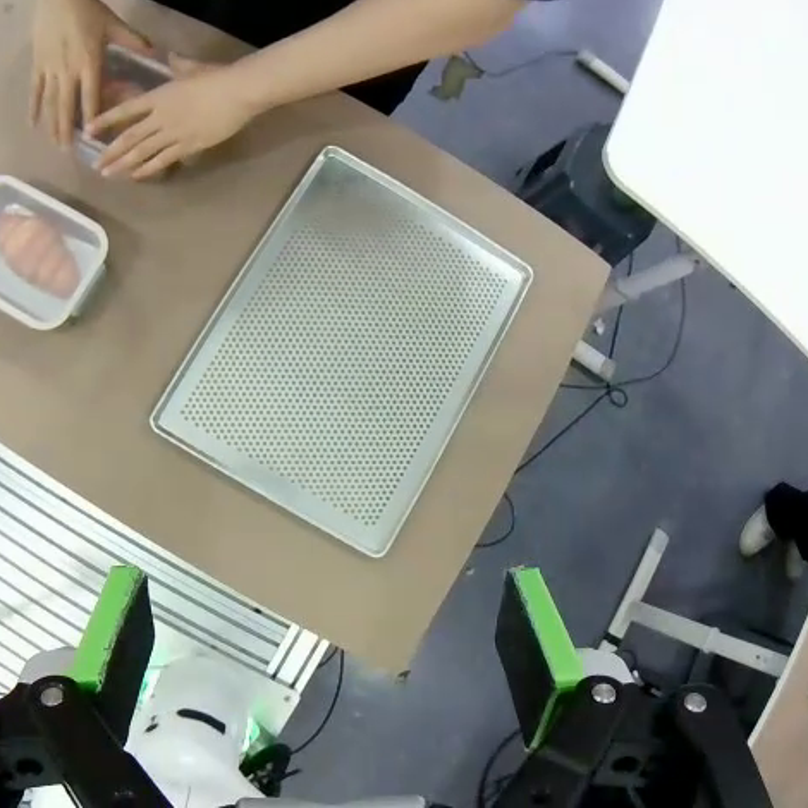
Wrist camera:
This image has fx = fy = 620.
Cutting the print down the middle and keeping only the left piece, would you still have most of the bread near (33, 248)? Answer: Yes
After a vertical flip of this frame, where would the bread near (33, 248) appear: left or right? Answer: Left
